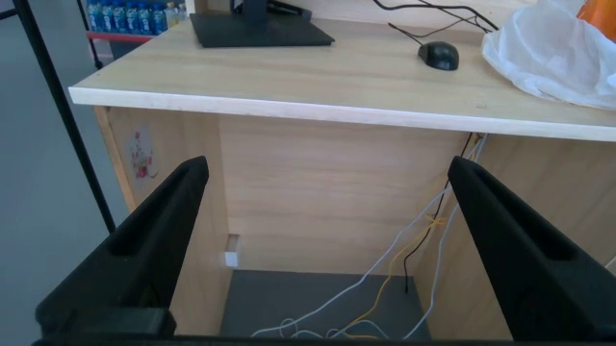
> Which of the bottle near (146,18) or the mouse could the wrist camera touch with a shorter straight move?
The mouse.
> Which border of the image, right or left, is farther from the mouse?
Left.
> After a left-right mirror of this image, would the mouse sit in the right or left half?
Left.
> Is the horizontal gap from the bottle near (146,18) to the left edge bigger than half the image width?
No.
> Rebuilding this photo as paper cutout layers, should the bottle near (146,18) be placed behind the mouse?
Yes.
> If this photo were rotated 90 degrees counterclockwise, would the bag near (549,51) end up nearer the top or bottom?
Top.
